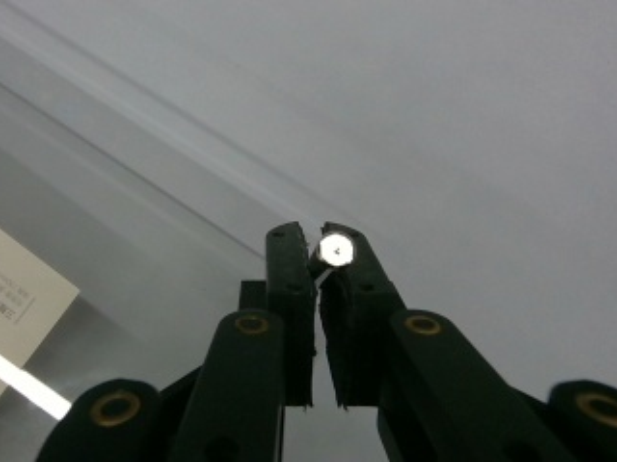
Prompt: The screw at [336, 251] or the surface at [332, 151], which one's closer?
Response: the screw at [336, 251]

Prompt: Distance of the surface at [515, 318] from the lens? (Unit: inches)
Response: 6.8 in

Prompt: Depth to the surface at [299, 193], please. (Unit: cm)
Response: 17.3 cm

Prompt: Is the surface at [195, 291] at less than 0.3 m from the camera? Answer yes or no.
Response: yes

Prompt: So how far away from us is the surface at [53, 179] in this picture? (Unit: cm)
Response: 15.9 cm

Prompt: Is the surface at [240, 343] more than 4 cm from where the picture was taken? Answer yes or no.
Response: yes

